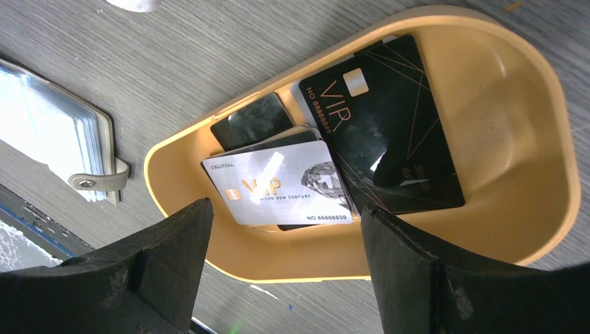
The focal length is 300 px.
**Question:** If a cover slid in from the right edge of the image, would the black VIP card at (396, 139) be hidden after or before the silver-white VIP card at (275, 186)?
**Answer:** Before.

**Question:** Working left-to-right across the frame, which of the silver-white VIP card at (275, 186) and the black VIP card at (396, 139) gets handled last, the silver-white VIP card at (275, 186) or the black VIP card at (396, 139)?
**Answer:** The black VIP card.

